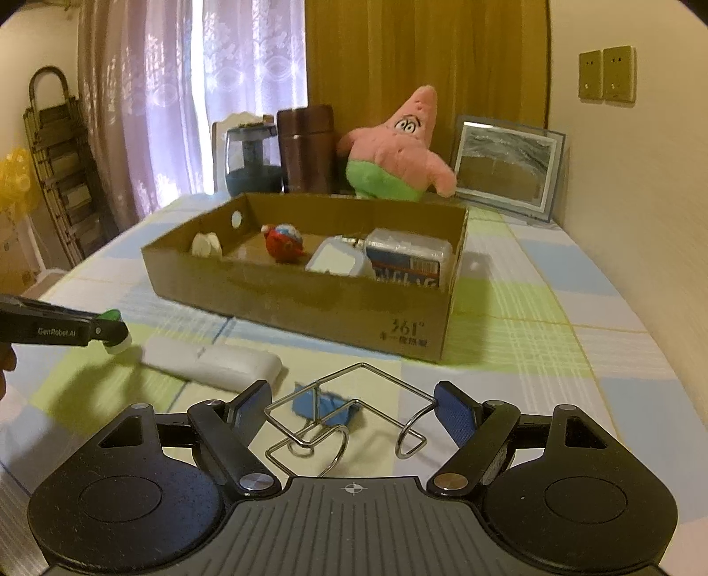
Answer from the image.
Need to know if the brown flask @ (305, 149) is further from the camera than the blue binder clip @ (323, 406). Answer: Yes.
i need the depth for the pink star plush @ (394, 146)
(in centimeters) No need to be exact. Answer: 51 cm.
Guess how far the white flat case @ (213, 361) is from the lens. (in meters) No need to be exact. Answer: 0.24 m.
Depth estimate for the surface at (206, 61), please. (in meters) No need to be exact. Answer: 1.18 m.
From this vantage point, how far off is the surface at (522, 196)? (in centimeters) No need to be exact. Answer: 52 cm.
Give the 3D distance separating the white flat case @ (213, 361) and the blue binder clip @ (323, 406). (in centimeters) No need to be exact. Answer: 10 cm.
